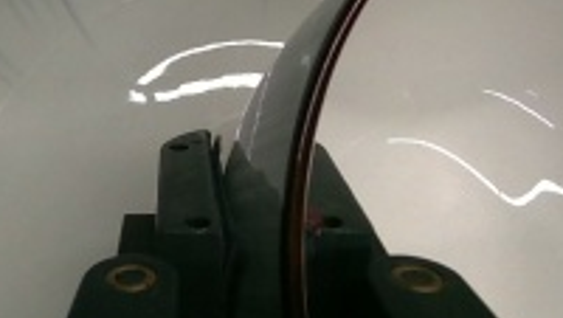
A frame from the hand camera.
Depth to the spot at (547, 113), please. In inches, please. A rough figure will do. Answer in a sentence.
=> From where the picture was taken, the spot at (547, 113) is about 8 in away.
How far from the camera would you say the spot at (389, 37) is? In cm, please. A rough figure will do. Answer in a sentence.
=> The range from the camera to the spot at (389, 37) is 16 cm.
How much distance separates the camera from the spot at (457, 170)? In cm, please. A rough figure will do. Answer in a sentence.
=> Measured from the camera, the spot at (457, 170) is 19 cm away.
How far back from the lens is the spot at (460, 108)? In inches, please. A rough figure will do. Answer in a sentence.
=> The estimated depth of the spot at (460, 108) from the camera is 7 in.
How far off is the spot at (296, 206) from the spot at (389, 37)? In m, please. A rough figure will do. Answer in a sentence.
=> A string stretched from the spot at (389, 37) to the spot at (296, 206) would measure 0.09 m.
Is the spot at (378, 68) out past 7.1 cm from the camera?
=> Yes.
